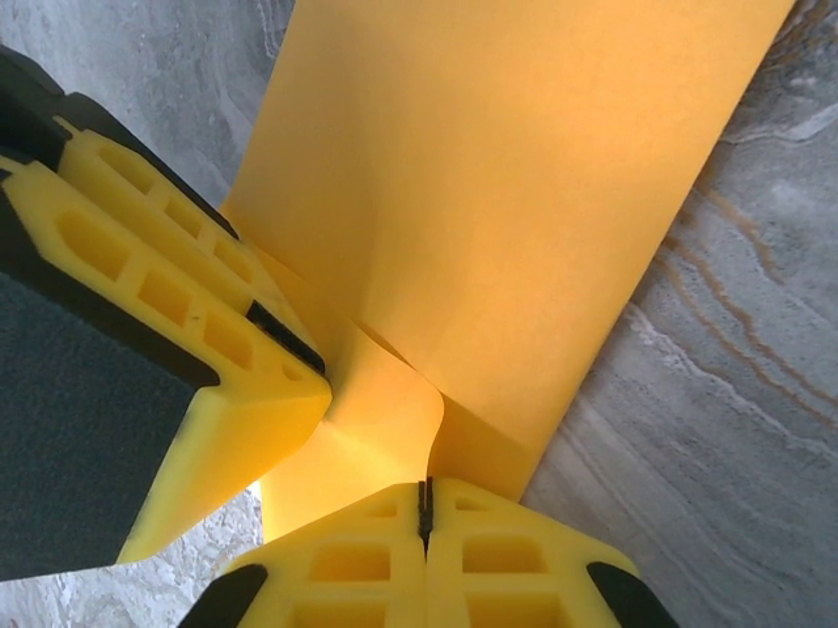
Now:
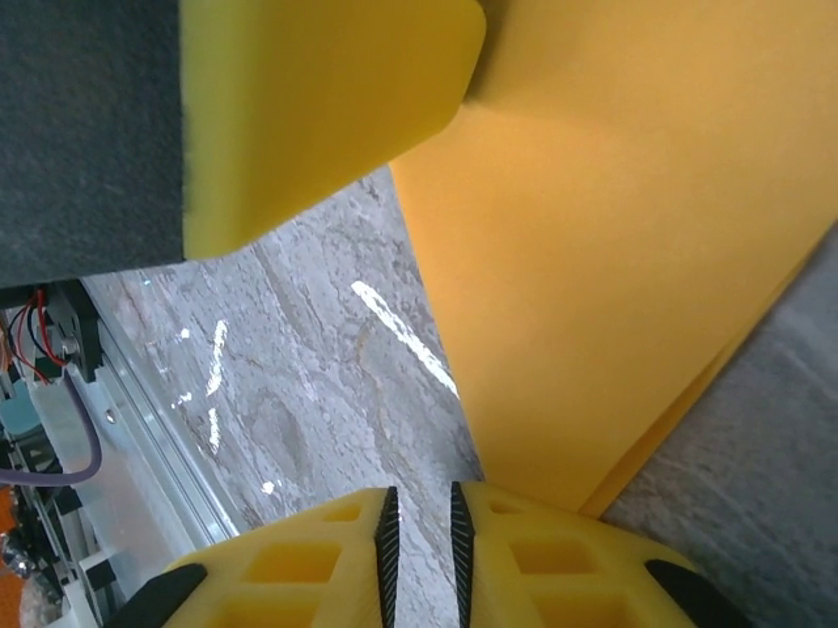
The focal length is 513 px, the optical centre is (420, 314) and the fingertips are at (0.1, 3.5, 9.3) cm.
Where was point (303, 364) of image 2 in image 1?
[157, 576]
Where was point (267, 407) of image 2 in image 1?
[108, 615]
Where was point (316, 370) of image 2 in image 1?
[170, 584]
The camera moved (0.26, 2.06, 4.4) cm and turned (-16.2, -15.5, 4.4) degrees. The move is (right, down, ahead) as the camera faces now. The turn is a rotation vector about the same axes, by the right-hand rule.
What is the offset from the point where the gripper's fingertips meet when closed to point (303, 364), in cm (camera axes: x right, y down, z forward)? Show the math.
Same point in image 1: (157, 576)
Lens distortion: too large to triangulate
Depth ≈ 12.9 cm
Right of the camera = (x - centre x) × depth / focal length = (303 - 420) × 12.9 / 513 = -2.9 cm
Down from the camera = (y - centre y) × depth / focal length = (364 - 314) × 12.9 / 513 = 1.3 cm
From the fingertips = (right, down, depth) - fingertips = (-2.9, 1.3, 12.9) - (0.1, 3.5, 9.3) = (-3.0, -2.2, 3.6) cm
Between the fingers? no
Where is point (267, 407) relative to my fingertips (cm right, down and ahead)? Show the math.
Same point in image 1: (108, 615)
Lens distortion: too large to triangulate
Depth ≈ 15.3 cm
Right of the camera = (x - centre x) × depth / focal length = (267 - 420) × 15.3 / 513 = -4.6 cm
Down from the camera = (y - centre y) × depth / focal length = (407 - 314) × 15.3 / 513 = 2.8 cm
From the fingertips = (right, down, depth) - fingertips = (-4.6, 2.8, 15.3) - (0.1, 3.5, 9.3) = (-4.7, -0.7, 6.0) cm
Between the fingers? no
